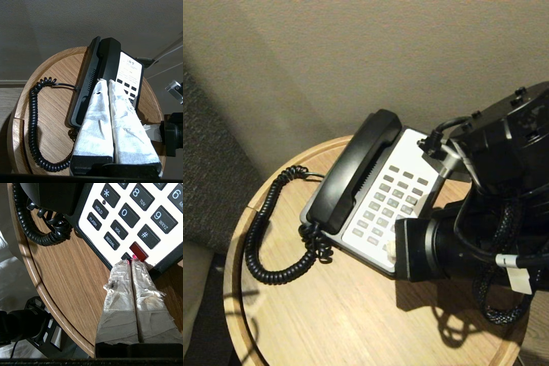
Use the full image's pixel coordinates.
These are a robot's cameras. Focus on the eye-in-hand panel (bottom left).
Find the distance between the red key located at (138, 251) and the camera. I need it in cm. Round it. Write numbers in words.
Twelve centimetres

